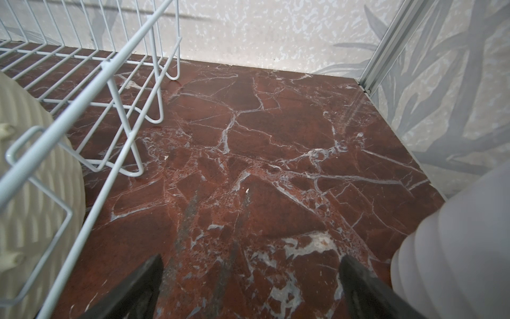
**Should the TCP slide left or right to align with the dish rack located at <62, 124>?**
In this image, the dish rack located at <62, 124> sits on the gripper's left.

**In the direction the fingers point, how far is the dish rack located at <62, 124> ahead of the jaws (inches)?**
Along where the gripper points, the separation between its tips and the dish rack located at <62, 124> is 0.4 inches.

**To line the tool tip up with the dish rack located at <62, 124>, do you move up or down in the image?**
The gripper, to aim squarely at the dish rack located at <62, 124>, must move in the image up.

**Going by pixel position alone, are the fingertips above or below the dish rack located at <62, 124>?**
The fingertips appear below the dish rack located at <62, 124> in the picture.

